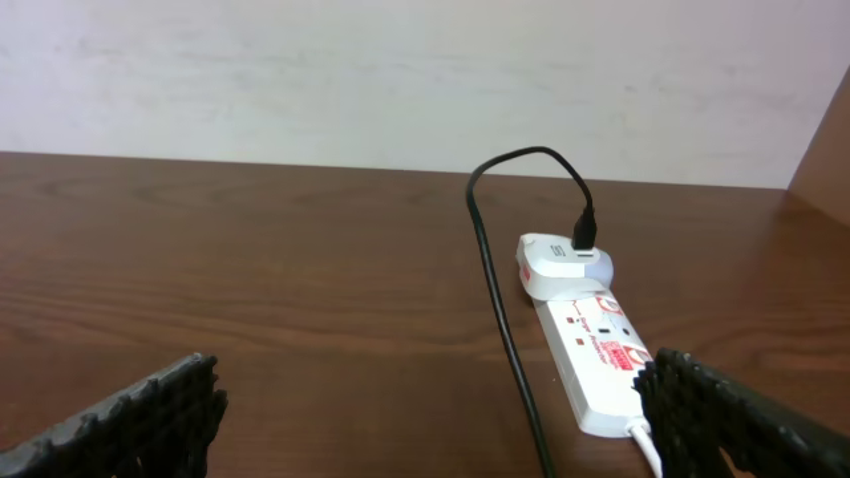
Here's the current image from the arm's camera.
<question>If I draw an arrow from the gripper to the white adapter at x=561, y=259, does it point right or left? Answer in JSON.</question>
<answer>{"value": "right"}</answer>
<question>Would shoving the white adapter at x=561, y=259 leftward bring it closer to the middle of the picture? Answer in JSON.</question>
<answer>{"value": "yes"}</answer>
